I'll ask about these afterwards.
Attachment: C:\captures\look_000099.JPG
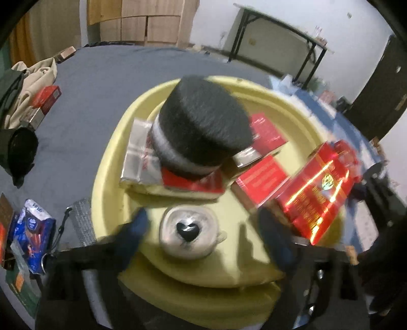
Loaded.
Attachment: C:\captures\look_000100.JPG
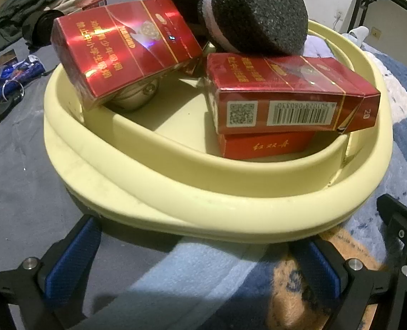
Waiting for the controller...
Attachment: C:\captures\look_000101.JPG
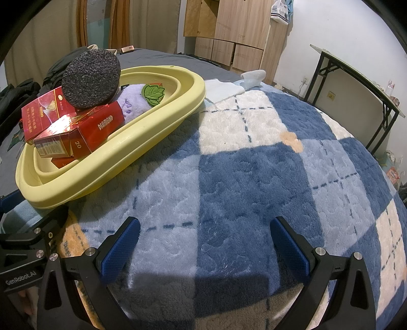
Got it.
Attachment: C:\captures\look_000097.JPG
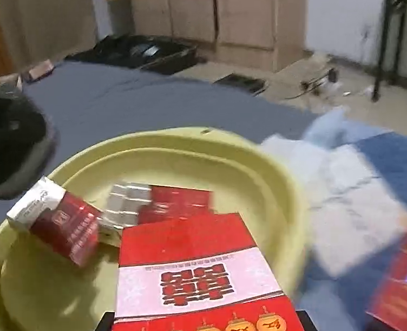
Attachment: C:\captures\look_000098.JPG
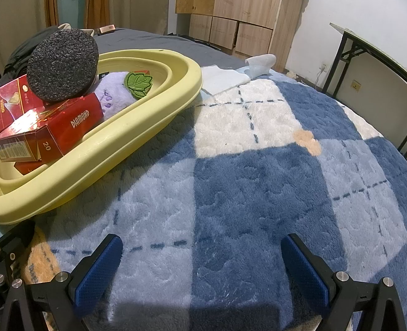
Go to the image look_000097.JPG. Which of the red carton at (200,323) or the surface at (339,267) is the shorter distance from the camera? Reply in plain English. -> It looks like the red carton at (200,323) is nearer.
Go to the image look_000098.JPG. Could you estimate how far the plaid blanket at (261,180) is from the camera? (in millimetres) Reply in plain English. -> Looks like 130 mm.
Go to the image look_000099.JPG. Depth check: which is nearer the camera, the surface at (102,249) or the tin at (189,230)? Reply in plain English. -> The surface at (102,249).
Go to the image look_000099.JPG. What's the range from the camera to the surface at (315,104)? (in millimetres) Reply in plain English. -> About 281 mm from the camera.
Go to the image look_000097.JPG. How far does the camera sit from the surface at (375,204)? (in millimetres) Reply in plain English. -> Approximately 330 mm.
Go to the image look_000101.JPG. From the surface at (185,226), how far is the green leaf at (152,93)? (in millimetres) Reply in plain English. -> It comes to 134 mm.
